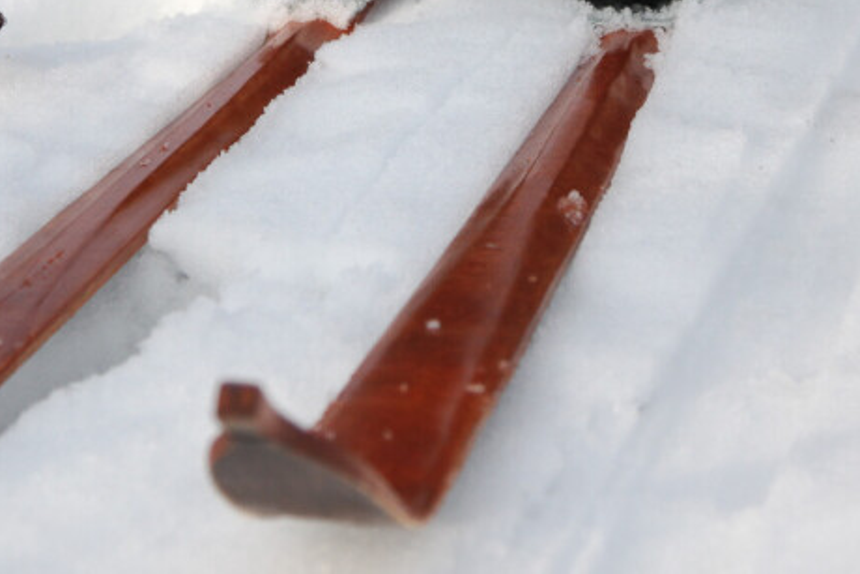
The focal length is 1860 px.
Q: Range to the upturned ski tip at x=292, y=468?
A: 0.955 meters
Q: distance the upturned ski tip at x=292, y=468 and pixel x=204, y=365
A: 0.199 meters
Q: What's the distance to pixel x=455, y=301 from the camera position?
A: 1.164 meters
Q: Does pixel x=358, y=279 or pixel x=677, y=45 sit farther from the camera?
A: pixel x=677, y=45
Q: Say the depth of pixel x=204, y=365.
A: 1.142 meters
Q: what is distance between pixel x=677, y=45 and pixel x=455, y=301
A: 0.425 meters
